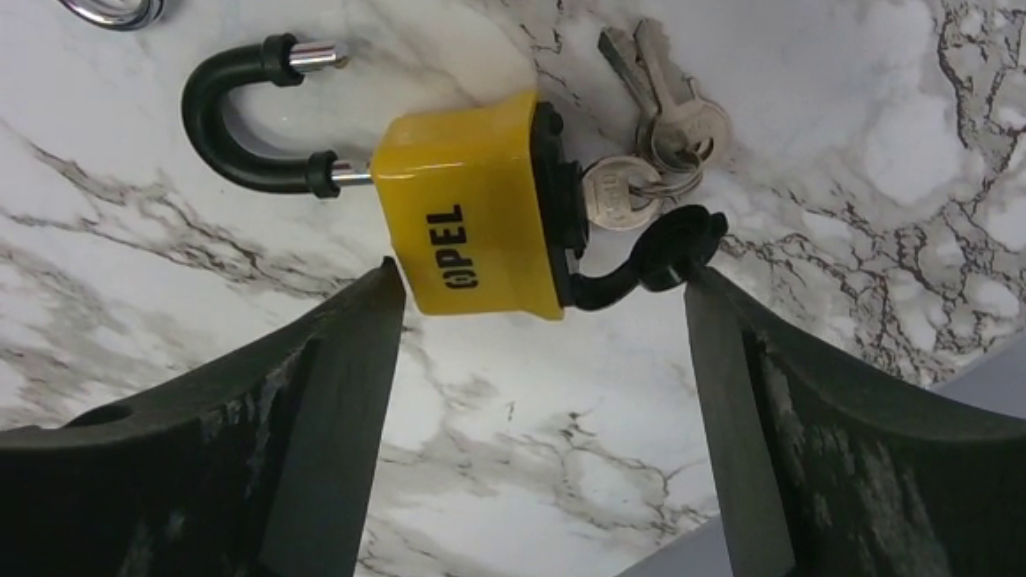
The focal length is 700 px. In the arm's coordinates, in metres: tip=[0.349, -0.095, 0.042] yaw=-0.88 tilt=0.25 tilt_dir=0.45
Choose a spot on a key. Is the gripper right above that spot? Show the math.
Key: at (618, 210)
Where the gripper would land: (541, 280)
Gap right in the image ~ 0.018 m
Gap up in the image ~ 0.010 m
Image right, in the arm's axes = (cos(yaw), sin(yaw)) = (cos(-0.88), sin(-0.88)) = (0.637, -0.771)
Image up, in the arm's axes = (-sin(yaw), cos(yaw)) = (0.771, 0.637)
Move = gap right * image right + gap up * image up = 0.018 * (0.637, -0.771) + 0.010 * (0.771, 0.637) = (0.019, -0.008) m
Target = tip + move = (0.349, -0.095) + (0.019, -0.008) = (0.368, -0.103) m
Distance to move = sqrt(0.019**2 + (-0.008)**2) = 0.021 m
Lined up (within 0.02 m)? 0.021 >= 0.02, so no
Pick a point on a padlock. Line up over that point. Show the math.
Padlock: at (477, 184)
Where the gripper would land: (541, 280)
Gap right in the image ~ -0.012 m
Gap up in the image ~ 0.025 m
Image right, in the arm's axes = (cos(yaw), sin(yaw)) = (cos(-0.88), sin(-0.88)) = (0.637, -0.771)
Image up, in the arm's axes = (-sin(yaw), cos(yaw)) = (0.771, 0.637)
Move = gap right * image right + gap up * image up = -0.012 * (0.637, -0.771) + 0.025 * (0.771, 0.637) = (0.012, 0.025) m
Target = tip + move = (0.349, -0.095) + (0.012, 0.025) = (0.361, -0.070) m
Distance to move = sqrt(0.012**2 + 0.025**2) = 0.028 m
Lined up before the move (within 0.02 m)? 0.028 >= 0.02, so no
